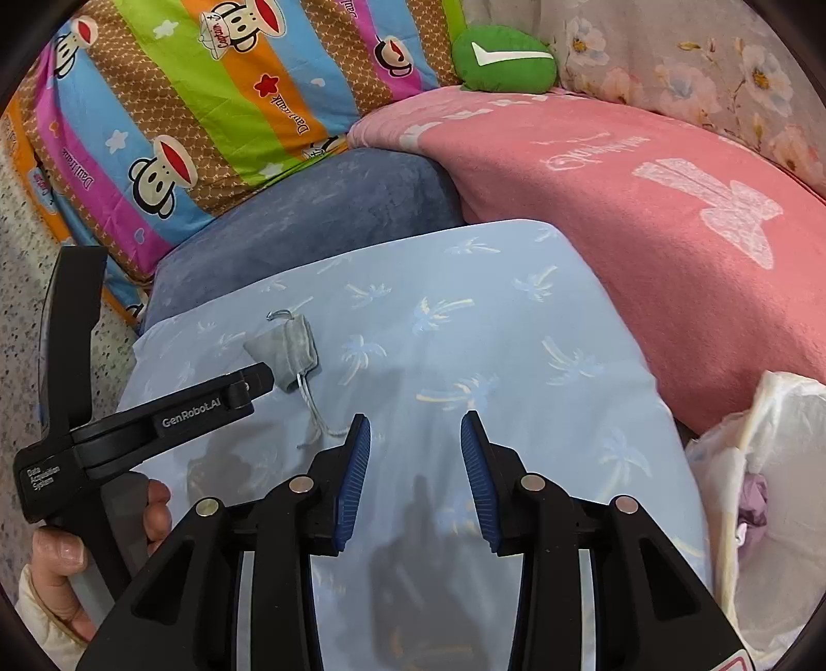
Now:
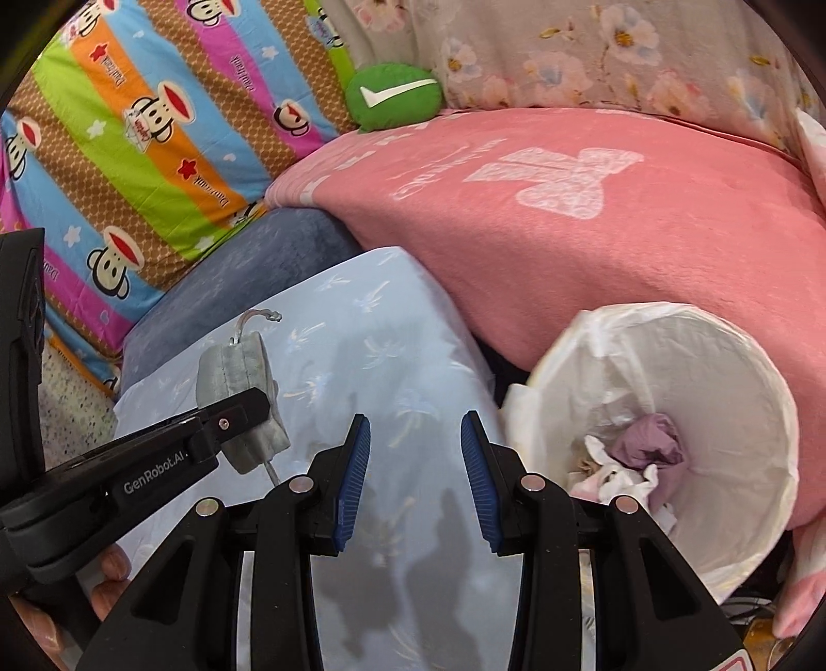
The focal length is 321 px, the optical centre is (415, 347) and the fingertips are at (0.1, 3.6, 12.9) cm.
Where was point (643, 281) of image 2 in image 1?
[803, 352]
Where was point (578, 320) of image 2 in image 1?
[766, 381]
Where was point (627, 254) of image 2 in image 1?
[797, 322]
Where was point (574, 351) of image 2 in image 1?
[765, 416]
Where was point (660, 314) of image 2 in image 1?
[812, 392]
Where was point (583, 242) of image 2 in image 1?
[766, 294]
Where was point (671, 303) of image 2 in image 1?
[819, 383]
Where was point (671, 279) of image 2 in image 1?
[823, 360]
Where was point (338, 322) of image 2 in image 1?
[491, 303]
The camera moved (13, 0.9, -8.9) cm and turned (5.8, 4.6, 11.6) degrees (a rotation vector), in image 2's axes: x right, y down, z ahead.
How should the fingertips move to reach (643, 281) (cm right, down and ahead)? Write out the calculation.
In image 1: (803, 352)
Lens distortion: too large to triangulate
Depth ≈ 23.5 cm
Right of the camera ≈ 20.9 cm
Down from the camera ≈ -6.1 cm
From the fingertips = (right, down, depth) - fingertips = (20.9, -6.1, 23.5) - (0.1, 3.6, 12.9) = (20.8, -9.7, 10.6) cm
Would the fingertips close on that exact spot? no
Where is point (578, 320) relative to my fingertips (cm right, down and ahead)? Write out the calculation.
In image 1: (766, 381)
Lens distortion: too large to triangulate
Depth ≈ 23.7 cm
Right of the camera ≈ 13.3 cm
Down from the camera ≈ -2.2 cm
From the fingertips = (right, down, depth) - fingertips = (13.3, -2.2, 23.7) - (0.1, 3.6, 12.9) = (13.2, -5.8, 10.8) cm
Would the fingertips close on that exact spot? no
